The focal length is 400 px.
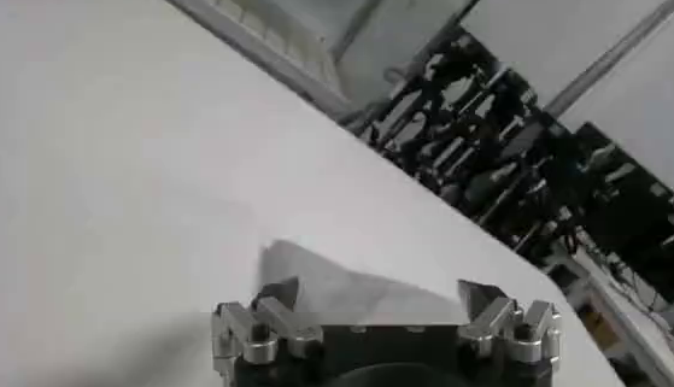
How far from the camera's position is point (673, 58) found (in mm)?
1759

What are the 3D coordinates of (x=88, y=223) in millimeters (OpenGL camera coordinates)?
(-137, -17, -225)

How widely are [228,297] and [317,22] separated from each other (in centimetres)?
112.9

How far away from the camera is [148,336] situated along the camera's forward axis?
20.3cm

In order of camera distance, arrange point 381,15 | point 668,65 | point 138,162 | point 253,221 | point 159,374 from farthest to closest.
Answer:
point 668,65 → point 381,15 → point 253,221 → point 138,162 → point 159,374

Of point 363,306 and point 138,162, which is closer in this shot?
point 138,162

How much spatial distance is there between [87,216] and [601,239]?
75.06 inches

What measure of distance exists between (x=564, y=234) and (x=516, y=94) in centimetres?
60.3

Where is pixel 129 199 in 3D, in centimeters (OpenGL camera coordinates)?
(-13.0, -0.4, -25.5)

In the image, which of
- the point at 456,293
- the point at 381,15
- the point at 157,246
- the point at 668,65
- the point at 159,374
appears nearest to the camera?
the point at 159,374

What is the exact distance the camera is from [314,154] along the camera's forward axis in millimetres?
490

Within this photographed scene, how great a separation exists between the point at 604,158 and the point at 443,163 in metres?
0.92

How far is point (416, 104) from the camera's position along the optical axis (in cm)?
116.3

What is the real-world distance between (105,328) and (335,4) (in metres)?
1.19

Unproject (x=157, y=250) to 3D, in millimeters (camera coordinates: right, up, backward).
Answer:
(-107, -34, -243)

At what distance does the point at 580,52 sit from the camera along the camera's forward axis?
5.520ft

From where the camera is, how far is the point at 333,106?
957 millimetres

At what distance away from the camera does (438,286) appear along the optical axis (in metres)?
0.47

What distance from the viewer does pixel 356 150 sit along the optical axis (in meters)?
0.60

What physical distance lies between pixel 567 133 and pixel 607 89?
0.72 m

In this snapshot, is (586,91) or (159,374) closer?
(159,374)

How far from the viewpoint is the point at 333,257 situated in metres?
0.36
